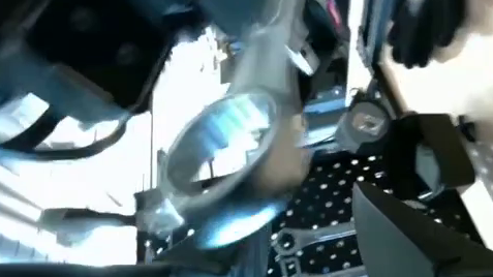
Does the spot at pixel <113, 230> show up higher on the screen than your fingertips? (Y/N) N
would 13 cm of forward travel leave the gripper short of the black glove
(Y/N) Y
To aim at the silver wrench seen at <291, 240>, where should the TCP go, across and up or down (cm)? left: 0.6 and down: 13.4
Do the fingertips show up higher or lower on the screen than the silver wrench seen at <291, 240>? higher
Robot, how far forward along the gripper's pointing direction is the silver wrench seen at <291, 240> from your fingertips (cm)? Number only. 15.7
